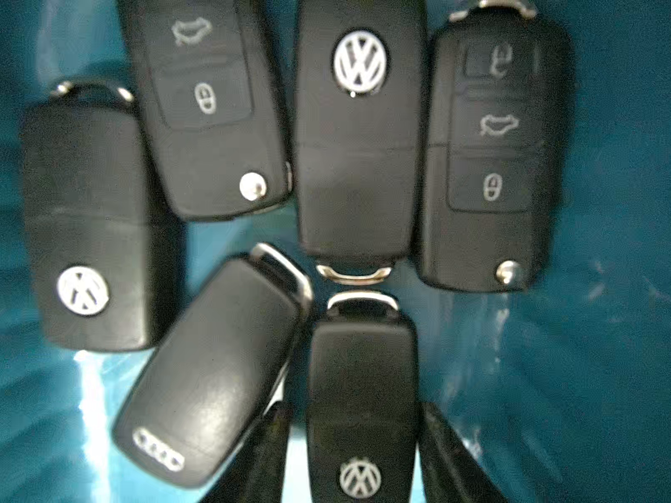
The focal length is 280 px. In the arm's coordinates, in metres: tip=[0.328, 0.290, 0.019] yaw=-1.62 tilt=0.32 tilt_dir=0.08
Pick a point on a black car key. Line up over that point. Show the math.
Black car key: pixel (204, 68)
Where the gripper would land: (364, 413)
Gap right in the picture ≈ -0.036 m
Gap up in the picture ≈ 0.092 m
Picture right, in the arm's axes = (cos(yaw), sin(yaw)) = (cos(-1.62), sin(-1.62)) = (-0.049, -0.999)
Picture up, in the arm's axes = (-sin(yaw), cos(yaw)) = (0.999, -0.049)
Move = gap right · picture right + gap up · picture up = -0.036 · (-0.049, -0.999) + 0.092 · (0.999, -0.049) = (0.094, 0.031) m
New position = tip + move = (0.328, 0.290) + (0.094, 0.031) = (0.422, 0.321) m
Distance to move = √(0.094² + 0.031²) = 0.099 m
Lined up to begin with (within 0.02 m)? 0.099 ≥ 0.02, so no
